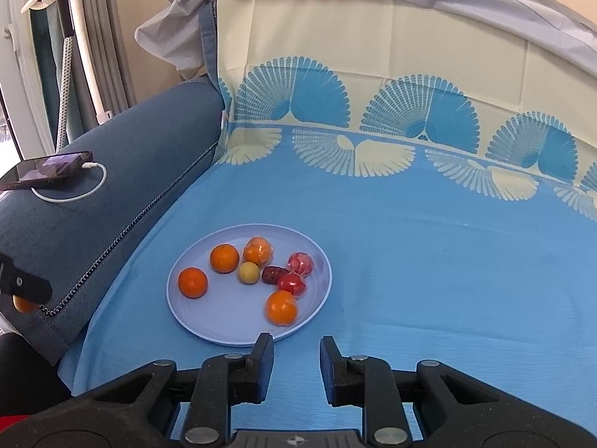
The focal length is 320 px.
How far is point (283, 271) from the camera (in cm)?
39.5
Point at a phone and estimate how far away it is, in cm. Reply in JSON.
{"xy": [34, 172], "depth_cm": 32.3}
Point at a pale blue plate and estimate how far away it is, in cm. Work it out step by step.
Location: (229, 316)
Edges: (168, 303), (330, 265)
Apparent size = sqrt((330 - 168)^2 + (303 - 265)^2) = 166 px
Actual size: about 20.1 cm
Depth = focal length * actual size / apparent size = 320 * 20.1 / 166 = 38.7 cm
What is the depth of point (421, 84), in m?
0.585
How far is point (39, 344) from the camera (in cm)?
27.2
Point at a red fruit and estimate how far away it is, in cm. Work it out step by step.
Location: (291, 283)
Edges: (281, 277), (305, 290)
Apparent size = sqrt((305 - 281)^2 + (290 - 277)^2) = 27 px
Actual size: about 3.2 cm
Depth = focal length * actual size / apparent size = 320 * 3.2 / 27 = 37.9 cm
